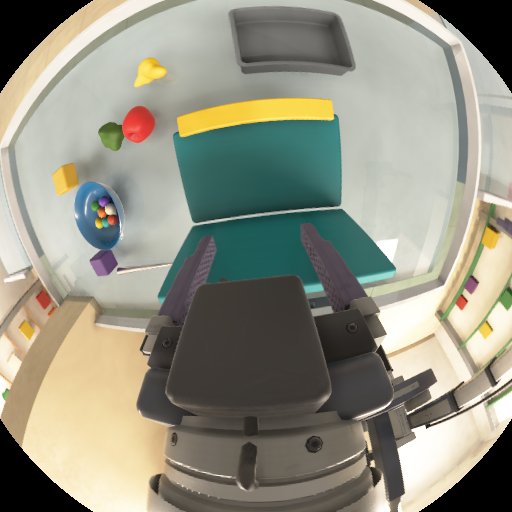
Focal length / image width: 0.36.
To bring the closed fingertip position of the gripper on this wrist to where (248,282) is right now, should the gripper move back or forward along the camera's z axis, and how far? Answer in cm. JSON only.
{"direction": "back", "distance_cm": 11.8}

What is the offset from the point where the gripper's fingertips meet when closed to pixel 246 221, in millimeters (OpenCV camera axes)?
(-16, -35, 109)

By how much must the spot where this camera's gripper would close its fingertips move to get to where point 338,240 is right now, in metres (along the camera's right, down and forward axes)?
(0.099, -0.001, 0.039)

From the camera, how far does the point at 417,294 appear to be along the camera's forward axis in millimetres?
478

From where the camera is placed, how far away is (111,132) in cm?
22.3

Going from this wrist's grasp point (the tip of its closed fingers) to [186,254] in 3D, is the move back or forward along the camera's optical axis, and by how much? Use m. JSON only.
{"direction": "forward", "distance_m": 0.058}

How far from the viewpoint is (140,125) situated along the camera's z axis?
21.9 cm

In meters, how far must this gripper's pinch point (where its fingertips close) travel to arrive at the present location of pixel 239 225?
0.11

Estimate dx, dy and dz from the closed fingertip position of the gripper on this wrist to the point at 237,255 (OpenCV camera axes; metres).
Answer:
(-0.022, 0.017, 0.041)

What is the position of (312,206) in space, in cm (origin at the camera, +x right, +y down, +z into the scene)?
(9.3, -8.1, 28.2)

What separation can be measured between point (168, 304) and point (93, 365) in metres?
0.89

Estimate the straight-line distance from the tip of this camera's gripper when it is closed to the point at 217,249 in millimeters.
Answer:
76

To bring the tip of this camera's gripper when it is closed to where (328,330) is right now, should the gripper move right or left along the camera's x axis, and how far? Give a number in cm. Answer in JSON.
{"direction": "right", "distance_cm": 2.4}

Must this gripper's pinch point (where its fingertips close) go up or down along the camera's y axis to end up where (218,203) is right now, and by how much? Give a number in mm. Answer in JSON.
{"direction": "up", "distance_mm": 66}

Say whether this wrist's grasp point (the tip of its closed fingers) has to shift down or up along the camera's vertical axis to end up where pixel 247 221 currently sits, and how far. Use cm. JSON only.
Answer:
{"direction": "up", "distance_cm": 3.5}

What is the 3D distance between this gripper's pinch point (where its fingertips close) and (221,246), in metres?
0.08

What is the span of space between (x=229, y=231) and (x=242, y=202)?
0.182 ft

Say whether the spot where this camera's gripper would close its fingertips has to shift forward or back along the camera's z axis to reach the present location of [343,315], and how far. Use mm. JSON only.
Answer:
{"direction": "back", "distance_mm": 108}

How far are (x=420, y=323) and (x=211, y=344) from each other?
3.69 meters

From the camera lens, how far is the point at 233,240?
0.24 meters
